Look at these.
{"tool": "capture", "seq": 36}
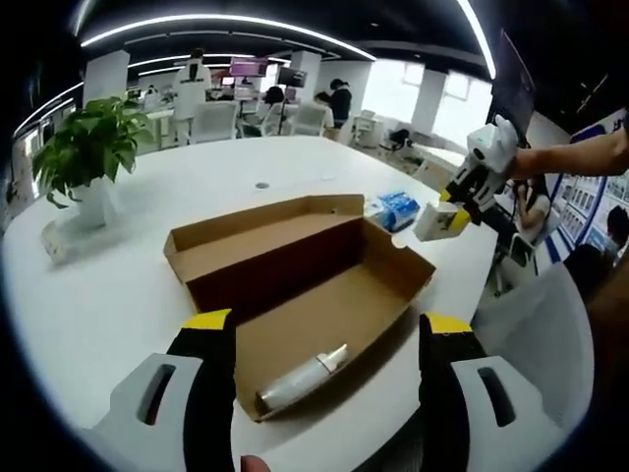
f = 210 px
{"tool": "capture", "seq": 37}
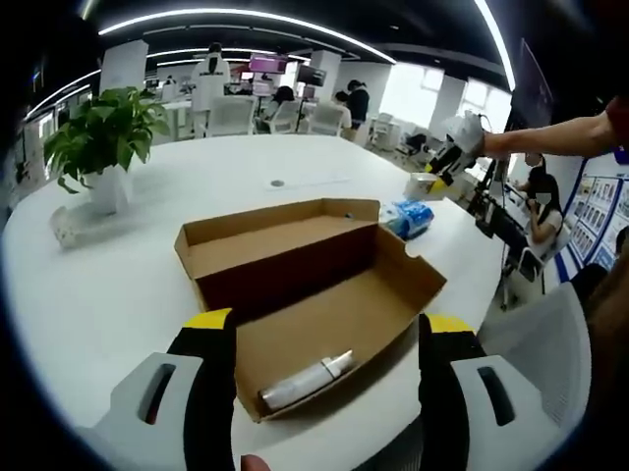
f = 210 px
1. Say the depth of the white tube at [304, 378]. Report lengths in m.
0.18 meters
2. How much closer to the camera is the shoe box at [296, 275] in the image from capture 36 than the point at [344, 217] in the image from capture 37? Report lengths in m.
0.11 meters
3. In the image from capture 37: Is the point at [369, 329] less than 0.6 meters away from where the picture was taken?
yes
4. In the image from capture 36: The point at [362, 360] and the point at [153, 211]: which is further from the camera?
the point at [153, 211]
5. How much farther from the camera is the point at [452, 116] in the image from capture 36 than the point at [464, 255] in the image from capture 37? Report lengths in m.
3.15 meters
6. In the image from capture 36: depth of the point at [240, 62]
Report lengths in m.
2.24 meters
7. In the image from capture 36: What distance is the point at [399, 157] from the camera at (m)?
4.37 meters
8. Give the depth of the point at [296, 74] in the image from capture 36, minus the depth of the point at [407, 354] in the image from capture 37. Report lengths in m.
2.80 meters
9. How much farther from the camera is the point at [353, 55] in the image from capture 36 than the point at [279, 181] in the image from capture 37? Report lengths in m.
3.87 meters
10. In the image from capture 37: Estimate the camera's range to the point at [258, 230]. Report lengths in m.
0.37 meters
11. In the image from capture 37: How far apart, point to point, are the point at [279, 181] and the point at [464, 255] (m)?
0.57 meters
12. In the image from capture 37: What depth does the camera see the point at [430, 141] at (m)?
4.10 meters
